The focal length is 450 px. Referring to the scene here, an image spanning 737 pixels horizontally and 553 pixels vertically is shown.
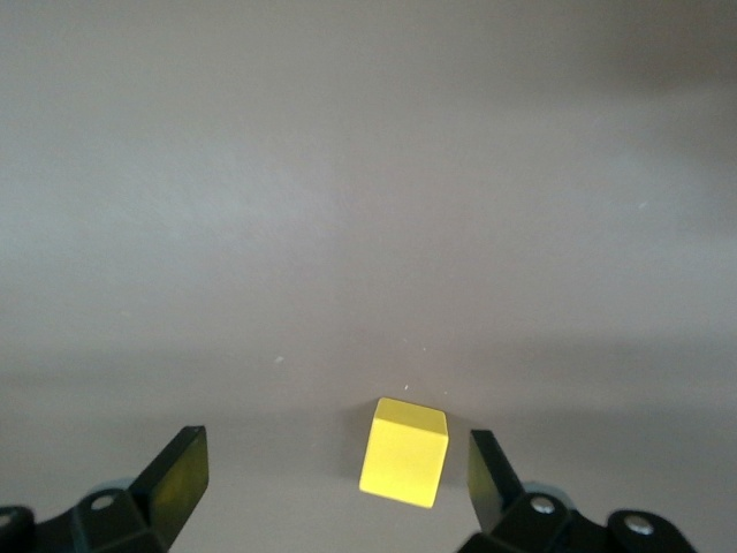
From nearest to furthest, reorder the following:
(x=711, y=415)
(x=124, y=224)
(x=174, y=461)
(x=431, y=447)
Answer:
(x=174, y=461) < (x=431, y=447) < (x=711, y=415) < (x=124, y=224)

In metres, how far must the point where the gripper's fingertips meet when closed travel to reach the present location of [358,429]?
0.177

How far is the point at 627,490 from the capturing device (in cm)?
31.0

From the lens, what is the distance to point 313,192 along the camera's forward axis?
0.332 meters

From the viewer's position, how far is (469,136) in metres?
0.317

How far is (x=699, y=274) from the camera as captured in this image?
11.85 inches

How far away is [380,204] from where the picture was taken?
0.326 m

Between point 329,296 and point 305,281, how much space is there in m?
0.022

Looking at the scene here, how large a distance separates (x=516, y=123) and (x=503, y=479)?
0.264 m

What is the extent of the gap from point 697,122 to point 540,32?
0.122 m

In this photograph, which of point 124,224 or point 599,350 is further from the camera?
point 124,224

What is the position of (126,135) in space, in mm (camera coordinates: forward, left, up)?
(349, 194, 113)

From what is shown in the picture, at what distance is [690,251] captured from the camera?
0.301m

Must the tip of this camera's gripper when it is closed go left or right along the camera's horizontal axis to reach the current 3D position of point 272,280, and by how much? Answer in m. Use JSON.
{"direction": "left", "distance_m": 0.064}

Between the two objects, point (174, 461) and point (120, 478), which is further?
point (120, 478)

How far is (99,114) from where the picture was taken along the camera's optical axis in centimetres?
35.2

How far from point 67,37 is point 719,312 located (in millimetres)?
528

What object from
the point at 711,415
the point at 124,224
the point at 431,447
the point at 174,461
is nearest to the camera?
the point at 174,461

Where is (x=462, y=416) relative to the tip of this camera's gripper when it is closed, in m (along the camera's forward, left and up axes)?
(0.160, -0.077, -0.041)

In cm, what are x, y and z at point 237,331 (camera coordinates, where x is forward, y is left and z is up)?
(34.2, 10.3, -4.1)

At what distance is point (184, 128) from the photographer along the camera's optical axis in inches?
13.51

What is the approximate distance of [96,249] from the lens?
1.165 ft

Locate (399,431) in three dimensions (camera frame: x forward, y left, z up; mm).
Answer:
(278, -17, -96)

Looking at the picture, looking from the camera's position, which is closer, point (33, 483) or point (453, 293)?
point (453, 293)

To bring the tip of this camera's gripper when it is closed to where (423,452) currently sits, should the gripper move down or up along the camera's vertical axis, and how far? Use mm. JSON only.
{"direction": "down", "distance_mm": 48}

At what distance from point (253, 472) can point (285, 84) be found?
29.8 centimetres

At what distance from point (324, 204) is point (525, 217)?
0.477 ft
